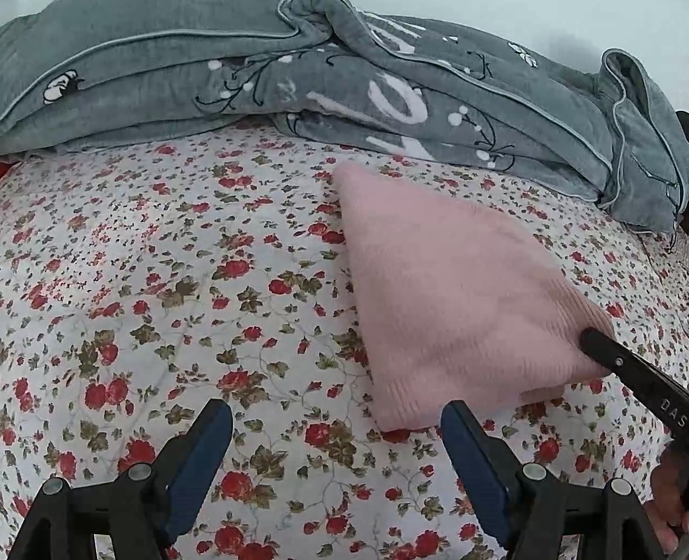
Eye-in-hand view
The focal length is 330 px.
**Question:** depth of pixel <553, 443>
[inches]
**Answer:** 8.2 in or so.

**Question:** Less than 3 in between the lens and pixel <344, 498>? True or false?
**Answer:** false

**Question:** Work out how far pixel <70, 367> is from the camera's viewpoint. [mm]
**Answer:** I'd say 191 mm.

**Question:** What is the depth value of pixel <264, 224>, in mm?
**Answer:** Somewhere near 333 mm.

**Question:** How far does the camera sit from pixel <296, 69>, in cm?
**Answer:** 38.6 cm, roughly.

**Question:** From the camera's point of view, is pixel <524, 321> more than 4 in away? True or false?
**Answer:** true

